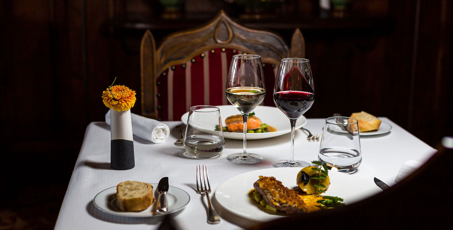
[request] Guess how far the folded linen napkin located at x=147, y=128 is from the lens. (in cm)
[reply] Close to 137.2 centimetres.
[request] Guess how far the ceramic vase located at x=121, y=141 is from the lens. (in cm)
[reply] Close to 118.7 centimetres.
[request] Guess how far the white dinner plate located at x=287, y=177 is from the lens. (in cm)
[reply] Close to 111.4 centimetres.
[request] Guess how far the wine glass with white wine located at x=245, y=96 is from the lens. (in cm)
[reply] Close to 122.3 centimetres.
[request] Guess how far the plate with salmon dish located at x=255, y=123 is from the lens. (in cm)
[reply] Close to 137.6 centimetres.
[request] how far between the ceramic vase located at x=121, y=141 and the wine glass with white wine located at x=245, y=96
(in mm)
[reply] Somewhere around 259 millimetres.
